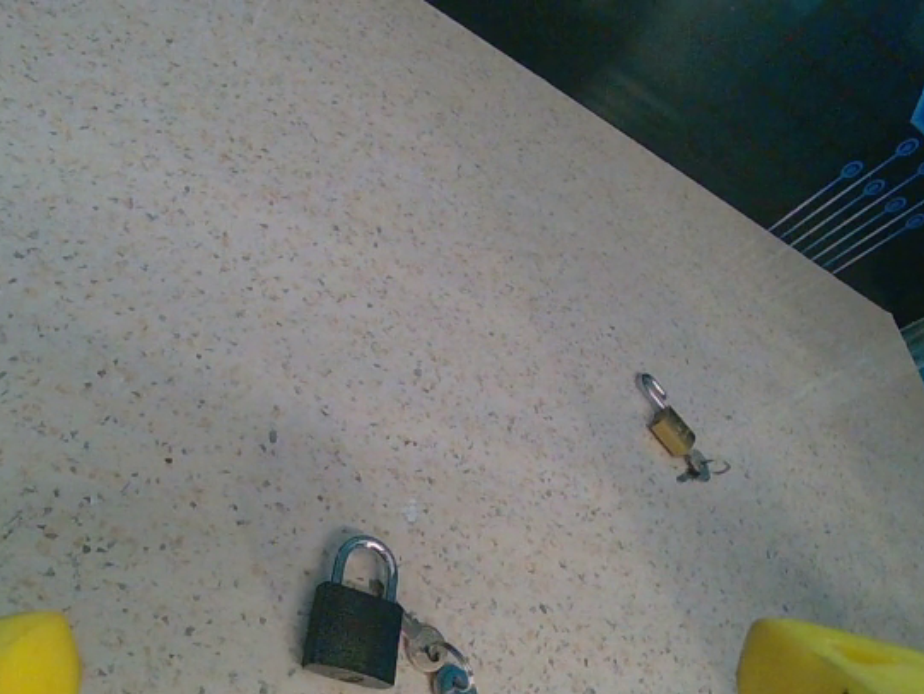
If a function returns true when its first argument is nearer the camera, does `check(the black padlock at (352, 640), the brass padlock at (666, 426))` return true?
yes

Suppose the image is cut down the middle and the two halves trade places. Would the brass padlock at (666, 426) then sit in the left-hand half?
yes

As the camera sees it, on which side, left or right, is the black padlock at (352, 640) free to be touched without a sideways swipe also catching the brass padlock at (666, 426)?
left

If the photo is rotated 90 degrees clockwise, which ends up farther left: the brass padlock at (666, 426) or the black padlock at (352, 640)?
the black padlock

